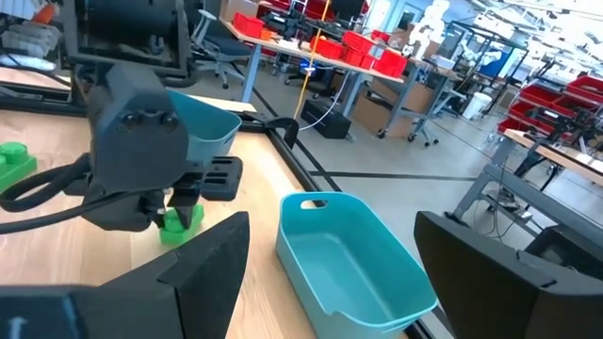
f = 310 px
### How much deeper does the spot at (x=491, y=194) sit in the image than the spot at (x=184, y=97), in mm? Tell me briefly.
by 1914 millimetres

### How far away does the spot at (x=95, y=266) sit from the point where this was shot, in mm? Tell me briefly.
Close to 321 millimetres.

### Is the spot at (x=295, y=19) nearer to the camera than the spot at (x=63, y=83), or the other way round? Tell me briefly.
The spot at (x=63, y=83) is the nearer one.

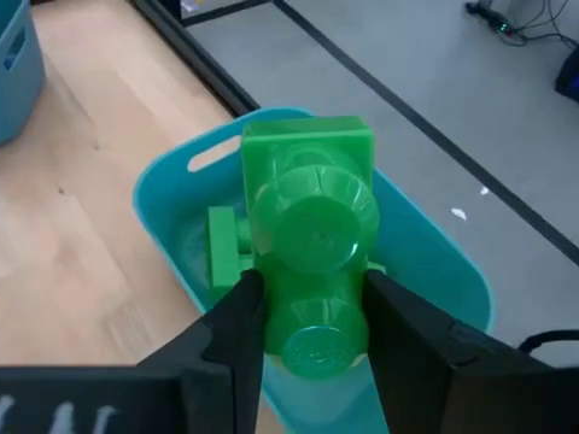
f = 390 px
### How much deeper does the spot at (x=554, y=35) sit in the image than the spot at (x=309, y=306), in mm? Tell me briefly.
by 1955 millimetres

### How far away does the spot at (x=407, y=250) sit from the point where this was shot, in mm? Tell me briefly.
Close to 261 millimetres.

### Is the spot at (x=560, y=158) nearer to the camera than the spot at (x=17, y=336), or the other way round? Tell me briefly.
The spot at (x=17, y=336) is the nearer one.

